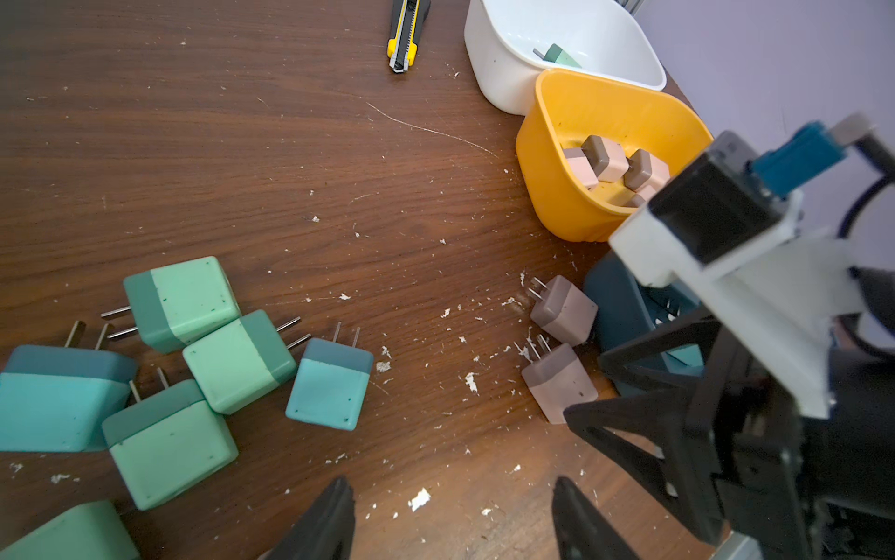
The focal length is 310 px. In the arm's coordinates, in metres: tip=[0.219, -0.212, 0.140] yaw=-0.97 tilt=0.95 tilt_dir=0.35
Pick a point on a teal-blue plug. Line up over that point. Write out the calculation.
Teal-blue plug: pixel (330, 383)
Where the gripper would land: (385, 473)
Offset right in the picture ≈ -0.040 m
Offset up in the picture ≈ 0.046 m
Picture right, in the arm's axes = (cos(yaw), sin(yaw)) = (cos(-0.97), sin(-0.97)) = (0.565, -0.825)
Picture up, in the arm's axes = (-sin(yaw), cos(yaw)) = (0.825, 0.565)
Move = offset right · picture right + offset up · picture up = -0.040 · (0.565, -0.825) + 0.046 · (0.825, 0.565) = (0.015, 0.059) m
Target = tip + move = (0.219, -0.212) + (0.015, 0.059) = (0.234, -0.153) m
Length of the move = √(0.015² + 0.059²) = 0.061 m
Lined up already (within 0.02 m)? 0.061 ≥ 0.02, so no
